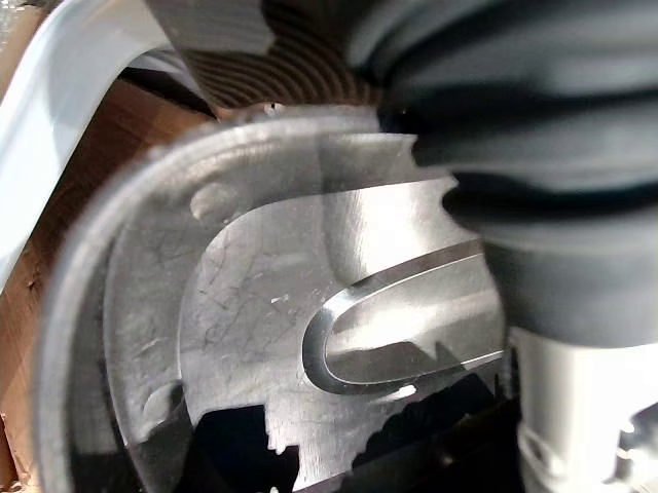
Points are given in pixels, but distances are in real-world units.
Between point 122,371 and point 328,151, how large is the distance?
3.51 inches

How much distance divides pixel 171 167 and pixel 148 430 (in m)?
0.093

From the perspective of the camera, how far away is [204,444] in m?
0.091

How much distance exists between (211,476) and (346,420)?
0.062 metres

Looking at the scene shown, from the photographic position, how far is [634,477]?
0.077m

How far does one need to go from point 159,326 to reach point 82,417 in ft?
0.099

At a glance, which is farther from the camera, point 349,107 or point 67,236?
point 67,236

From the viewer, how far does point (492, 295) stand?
0.143m

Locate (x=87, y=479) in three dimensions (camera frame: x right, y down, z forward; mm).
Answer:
(-83, 74, 101)

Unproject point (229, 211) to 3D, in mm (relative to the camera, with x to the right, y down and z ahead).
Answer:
(-34, -14, 98)

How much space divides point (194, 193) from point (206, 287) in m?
0.039

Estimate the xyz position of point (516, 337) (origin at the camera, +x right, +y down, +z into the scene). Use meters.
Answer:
(0.038, 0.018, 0.067)

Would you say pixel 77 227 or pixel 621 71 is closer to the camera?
pixel 621 71

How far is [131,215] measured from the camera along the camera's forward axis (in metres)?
0.078

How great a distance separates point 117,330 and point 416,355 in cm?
11.8

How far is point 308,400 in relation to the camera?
0.143 metres

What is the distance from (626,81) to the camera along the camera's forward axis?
0.126 ft

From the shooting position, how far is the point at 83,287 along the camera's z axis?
0.074 meters

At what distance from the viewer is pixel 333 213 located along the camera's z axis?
0.107 m

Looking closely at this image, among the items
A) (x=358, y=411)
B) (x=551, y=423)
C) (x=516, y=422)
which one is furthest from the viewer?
(x=358, y=411)

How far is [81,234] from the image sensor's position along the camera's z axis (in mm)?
70

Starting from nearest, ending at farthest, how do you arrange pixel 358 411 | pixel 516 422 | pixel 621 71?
1. pixel 621 71
2. pixel 516 422
3. pixel 358 411

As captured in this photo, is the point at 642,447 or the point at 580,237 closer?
the point at 580,237
